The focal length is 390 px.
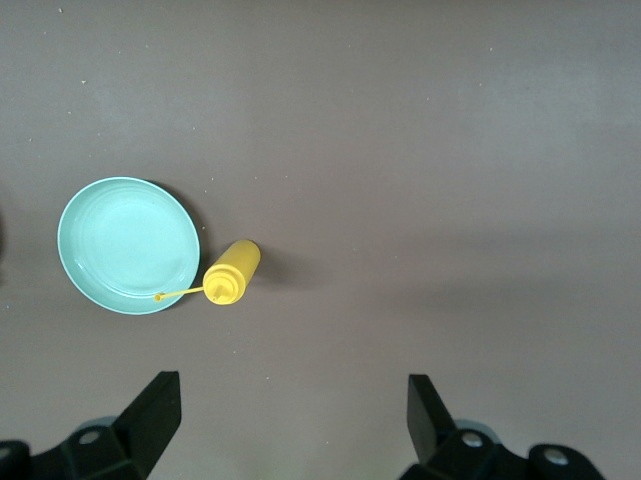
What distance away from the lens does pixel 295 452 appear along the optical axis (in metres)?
0.641

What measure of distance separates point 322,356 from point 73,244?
398 mm

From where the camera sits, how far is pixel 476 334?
596 mm

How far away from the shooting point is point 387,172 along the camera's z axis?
0.542 meters

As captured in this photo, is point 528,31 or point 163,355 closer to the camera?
point 528,31

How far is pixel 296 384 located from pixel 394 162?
0.373m

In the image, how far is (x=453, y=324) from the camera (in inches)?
23.32

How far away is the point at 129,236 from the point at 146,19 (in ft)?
0.957

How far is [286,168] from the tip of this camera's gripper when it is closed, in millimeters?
412

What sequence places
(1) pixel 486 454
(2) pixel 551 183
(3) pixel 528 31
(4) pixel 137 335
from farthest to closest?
(4) pixel 137 335 → (2) pixel 551 183 → (3) pixel 528 31 → (1) pixel 486 454

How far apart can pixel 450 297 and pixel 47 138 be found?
2.026 feet

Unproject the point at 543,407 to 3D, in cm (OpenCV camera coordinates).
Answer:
(35.8, 27.0, 62.4)

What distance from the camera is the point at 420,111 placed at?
526 millimetres

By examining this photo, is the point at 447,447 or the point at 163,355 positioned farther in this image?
the point at 163,355

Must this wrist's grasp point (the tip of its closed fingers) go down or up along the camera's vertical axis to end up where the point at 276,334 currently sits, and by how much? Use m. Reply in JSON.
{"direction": "down", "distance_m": 0.083}

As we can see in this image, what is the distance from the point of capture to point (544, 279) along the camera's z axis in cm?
57.8

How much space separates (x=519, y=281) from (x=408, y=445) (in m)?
0.324

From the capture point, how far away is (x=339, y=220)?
1.824 ft

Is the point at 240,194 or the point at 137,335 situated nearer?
the point at 240,194

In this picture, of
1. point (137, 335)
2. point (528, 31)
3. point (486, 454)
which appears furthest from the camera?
point (137, 335)

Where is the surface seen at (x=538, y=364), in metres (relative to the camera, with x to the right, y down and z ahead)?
(0.340, 0.194, 0.608)

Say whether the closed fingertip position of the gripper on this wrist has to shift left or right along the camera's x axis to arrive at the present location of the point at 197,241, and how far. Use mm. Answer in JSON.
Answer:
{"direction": "left", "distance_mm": 162}

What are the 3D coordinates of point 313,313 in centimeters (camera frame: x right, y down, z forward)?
(-1.4, 10.9, 58.8)

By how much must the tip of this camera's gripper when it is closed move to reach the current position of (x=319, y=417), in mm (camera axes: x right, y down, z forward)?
(5, 226, 463)

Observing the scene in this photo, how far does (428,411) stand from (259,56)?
50.4cm

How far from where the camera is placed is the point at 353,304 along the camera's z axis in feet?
1.916

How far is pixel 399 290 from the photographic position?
0.579 metres
